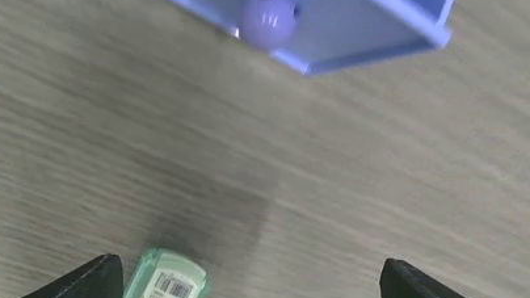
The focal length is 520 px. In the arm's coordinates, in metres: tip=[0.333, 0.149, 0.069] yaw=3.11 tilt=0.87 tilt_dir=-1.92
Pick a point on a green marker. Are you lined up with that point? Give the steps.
Green marker: pixel (168, 289)
Where the gripper would land if lowered straight down: (203, 249)
Gap right in the picture: about -0.017 m
Gap up in the picture: about -0.012 m
Picture right, in the arm's axes = (cos(yaw), sin(yaw)) = (cos(3.11), sin(3.11)) = (-1.000, 0.032)
Picture up, in the arm's axes = (-sin(yaw), cos(yaw)) = (-0.032, -1.000)
Move = gap right * picture right + gap up * picture up = -0.017 * (-1.000, 0.032) + (-0.012) * (-0.032, -1.000) = (0.017, 0.011) m
Target = tip + move = (0.333, 0.149) + (0.017, 0.011) = (0.350, 0.160) m
Distance to move = sqrt(0.017^2 + 0.011^2) = 0.02025 m
Lined up (within 0.02 m)? 0.02025 >= 0.02, so no
